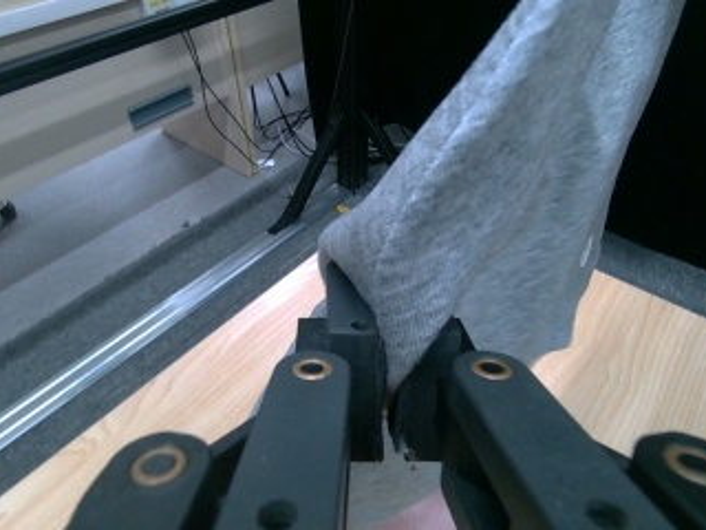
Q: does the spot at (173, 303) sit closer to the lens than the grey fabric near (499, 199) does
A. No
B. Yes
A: A
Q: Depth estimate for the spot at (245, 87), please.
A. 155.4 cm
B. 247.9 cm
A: A
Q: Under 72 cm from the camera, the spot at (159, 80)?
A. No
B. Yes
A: A
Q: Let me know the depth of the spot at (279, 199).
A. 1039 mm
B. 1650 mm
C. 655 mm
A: B
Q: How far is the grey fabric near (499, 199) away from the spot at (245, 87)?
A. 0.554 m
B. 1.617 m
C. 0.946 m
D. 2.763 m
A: B
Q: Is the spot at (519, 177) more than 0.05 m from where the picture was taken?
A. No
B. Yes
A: B
